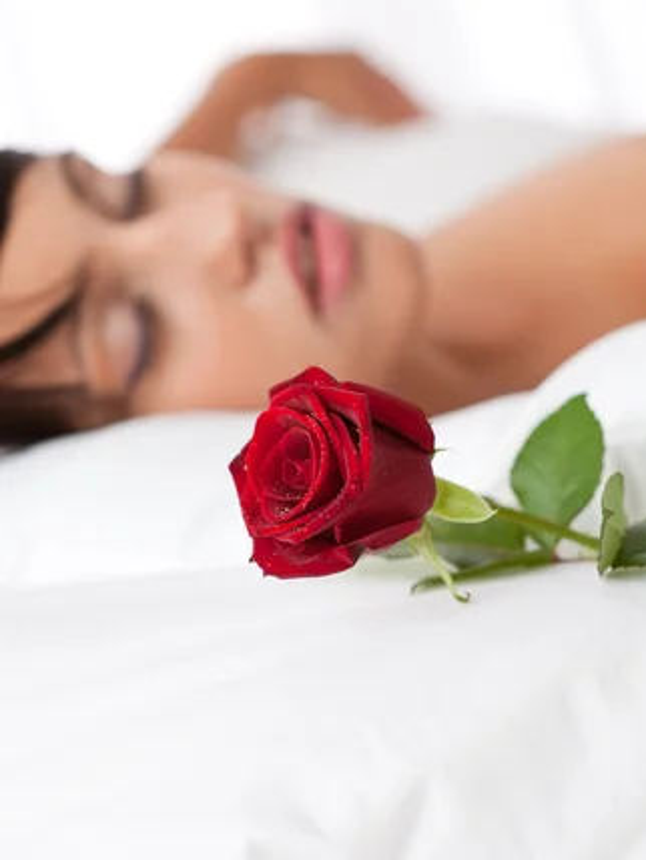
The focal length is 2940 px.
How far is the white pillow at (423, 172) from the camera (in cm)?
133.0
